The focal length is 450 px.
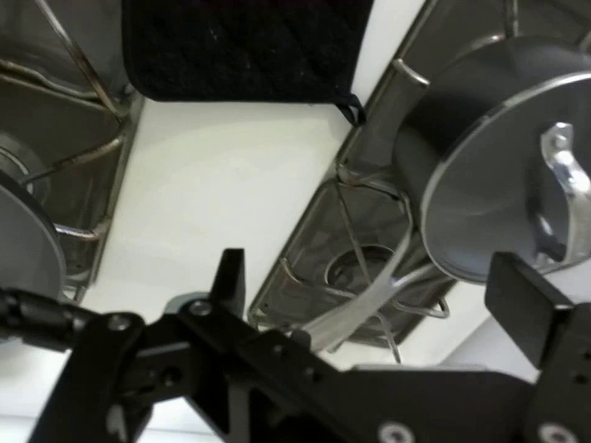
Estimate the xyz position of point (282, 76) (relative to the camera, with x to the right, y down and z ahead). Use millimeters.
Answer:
(-10, -109, 339)

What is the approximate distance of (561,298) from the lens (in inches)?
5.13

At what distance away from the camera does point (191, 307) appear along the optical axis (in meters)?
0.115

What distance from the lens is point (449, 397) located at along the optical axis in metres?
0.090

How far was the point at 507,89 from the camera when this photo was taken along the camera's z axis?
10.40 inches

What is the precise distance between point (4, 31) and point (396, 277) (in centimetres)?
33.2

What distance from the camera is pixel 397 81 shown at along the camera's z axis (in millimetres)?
371

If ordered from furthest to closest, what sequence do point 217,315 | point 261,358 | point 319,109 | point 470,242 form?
point 319,109 → point 470,242 → point 217,315 → point 261,358

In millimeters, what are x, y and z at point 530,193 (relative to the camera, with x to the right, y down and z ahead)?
(151, -18, 296)

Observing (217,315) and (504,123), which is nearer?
(217,315)

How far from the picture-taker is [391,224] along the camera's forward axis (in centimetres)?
47.0

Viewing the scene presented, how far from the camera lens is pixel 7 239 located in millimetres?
357

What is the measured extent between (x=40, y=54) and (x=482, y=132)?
12.21 inches

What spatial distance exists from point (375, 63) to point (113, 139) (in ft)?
0.689

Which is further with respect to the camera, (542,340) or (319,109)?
(319,109)

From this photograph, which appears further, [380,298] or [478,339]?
[478,339]

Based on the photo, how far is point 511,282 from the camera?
0.147 metres

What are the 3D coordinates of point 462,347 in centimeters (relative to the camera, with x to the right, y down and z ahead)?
(22.8, 17.3, 62.7)

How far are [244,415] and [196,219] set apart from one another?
13.60 inches

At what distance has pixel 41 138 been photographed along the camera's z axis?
37.6cm

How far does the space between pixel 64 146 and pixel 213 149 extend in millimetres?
129

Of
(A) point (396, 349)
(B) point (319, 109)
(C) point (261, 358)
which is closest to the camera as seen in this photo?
(C) point (261, 358)

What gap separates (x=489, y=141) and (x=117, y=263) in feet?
1.177
